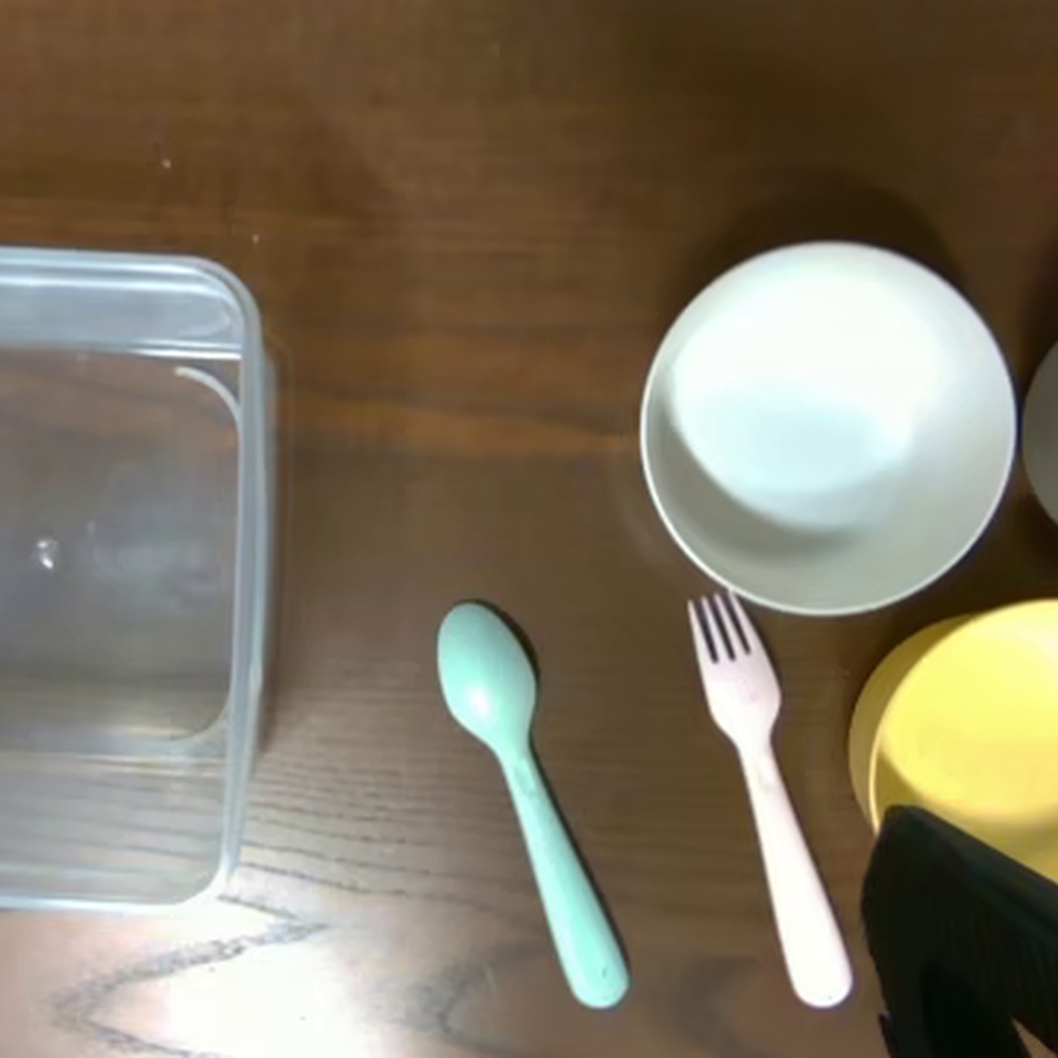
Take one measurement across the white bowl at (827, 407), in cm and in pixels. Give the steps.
Physical size ≈ 12.0 cm
Edge pixels: (828, 245), (828, 612)
Size in the image = 612 − 245 = 367 px
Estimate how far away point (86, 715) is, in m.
0.37
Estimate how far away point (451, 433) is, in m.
0.36
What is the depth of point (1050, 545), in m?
0.35
